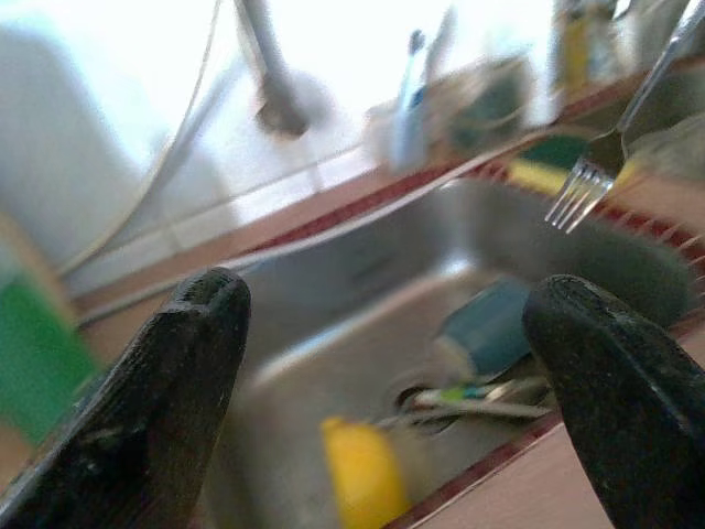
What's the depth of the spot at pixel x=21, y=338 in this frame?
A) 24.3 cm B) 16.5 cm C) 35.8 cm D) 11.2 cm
A) 24.3 cm
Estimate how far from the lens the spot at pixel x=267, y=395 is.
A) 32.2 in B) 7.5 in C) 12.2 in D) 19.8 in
D) 19.8 in
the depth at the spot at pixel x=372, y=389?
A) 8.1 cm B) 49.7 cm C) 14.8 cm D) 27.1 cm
B) 49.7 cm
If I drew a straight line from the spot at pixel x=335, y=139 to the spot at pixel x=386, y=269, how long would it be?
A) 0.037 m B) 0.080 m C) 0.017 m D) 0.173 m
D) 0.173 m
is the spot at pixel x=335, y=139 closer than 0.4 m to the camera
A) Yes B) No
B) No
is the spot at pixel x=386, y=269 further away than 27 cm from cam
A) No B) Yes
B) Yes
